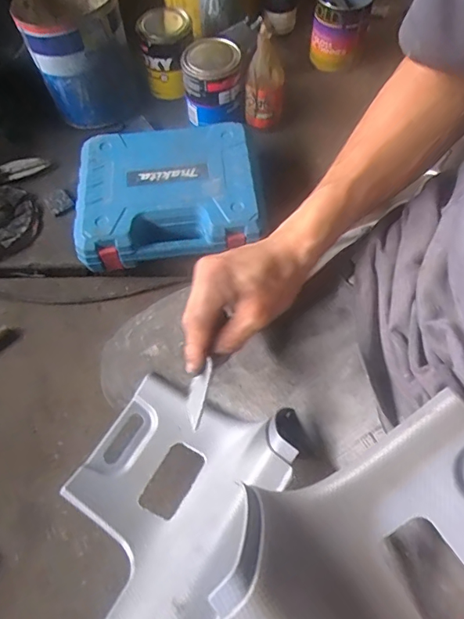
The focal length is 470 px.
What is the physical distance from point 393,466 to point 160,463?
0.232 meters

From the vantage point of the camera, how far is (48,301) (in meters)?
0.695

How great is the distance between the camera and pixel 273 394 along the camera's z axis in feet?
1.520

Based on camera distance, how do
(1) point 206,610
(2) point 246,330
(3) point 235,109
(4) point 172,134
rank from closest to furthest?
(1) point 206,610 < (2) point 246,330 < (4) point 172,134 < (3) point 235,109

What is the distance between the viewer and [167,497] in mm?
434

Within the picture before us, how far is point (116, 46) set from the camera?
30.88 inches

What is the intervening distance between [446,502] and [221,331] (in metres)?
0.189

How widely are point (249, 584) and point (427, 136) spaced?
34.9 cm

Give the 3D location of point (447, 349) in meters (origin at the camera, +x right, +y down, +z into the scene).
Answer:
(0.151, 0.028, 0.334)

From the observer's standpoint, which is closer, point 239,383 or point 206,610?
point 206,610

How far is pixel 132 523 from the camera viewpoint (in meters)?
0.417

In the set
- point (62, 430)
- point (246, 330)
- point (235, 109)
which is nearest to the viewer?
point (246, 330)

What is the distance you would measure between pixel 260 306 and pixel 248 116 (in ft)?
1.877

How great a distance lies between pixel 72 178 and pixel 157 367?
51.3 centimetres

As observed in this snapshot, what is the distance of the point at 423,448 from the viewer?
12.05 inches

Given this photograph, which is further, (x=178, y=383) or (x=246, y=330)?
(x=178, y=383)

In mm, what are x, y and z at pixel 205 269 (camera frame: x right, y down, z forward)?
(-21, -32, 368)

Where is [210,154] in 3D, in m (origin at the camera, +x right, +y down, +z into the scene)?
(-0.035, -0.242, 0.720)

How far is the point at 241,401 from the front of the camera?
0.480 meters

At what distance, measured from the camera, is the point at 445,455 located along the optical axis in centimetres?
30.2

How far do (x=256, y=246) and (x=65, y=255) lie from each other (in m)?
0.459

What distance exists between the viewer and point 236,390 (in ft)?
1.568

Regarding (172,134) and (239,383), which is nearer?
(239,383)
